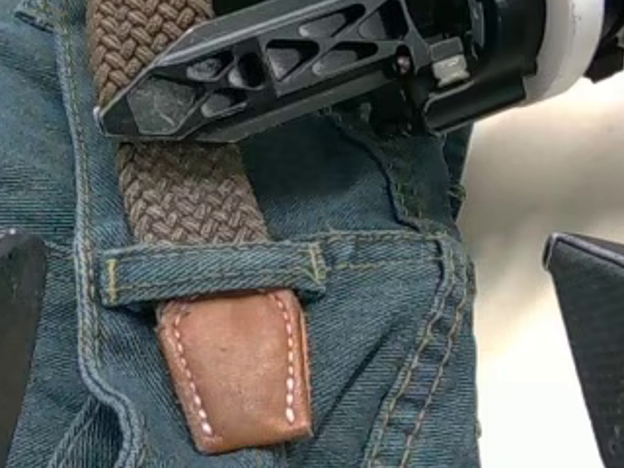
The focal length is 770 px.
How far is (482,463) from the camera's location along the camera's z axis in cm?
21.5

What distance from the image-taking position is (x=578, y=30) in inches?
7.72

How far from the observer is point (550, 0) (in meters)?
0.20

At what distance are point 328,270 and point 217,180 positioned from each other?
3.9 cm

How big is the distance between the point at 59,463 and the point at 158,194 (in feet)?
0.23

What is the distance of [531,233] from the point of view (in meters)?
0.27

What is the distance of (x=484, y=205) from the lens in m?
0.27

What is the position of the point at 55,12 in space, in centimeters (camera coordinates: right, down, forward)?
(-7.8, -6.7, 22.7)

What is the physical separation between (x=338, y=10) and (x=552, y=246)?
0.343 ft

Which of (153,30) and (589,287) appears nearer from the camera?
(589,287)

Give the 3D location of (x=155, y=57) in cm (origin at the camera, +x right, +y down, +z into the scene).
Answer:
(-4.0, -4.5, 19.1)

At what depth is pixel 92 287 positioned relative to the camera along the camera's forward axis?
186 millimetres

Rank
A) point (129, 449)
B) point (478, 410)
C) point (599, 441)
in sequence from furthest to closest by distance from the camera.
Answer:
point (478, 410) > point (129, 449) > point (599, 441)

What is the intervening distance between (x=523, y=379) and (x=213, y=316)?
0.10 metres

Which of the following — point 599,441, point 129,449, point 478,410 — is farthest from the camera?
point 478,410

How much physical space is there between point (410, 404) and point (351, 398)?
15 mm

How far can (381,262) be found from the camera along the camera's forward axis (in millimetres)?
219

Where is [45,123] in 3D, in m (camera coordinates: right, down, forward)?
(-0.078, -0.032, 0.219)

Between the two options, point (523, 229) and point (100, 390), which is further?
point (523, 229)

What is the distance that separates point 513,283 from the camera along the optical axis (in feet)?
0.83

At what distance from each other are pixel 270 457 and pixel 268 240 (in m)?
0.06

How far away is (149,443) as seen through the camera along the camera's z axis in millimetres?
165

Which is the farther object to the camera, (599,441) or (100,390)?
(100,390)
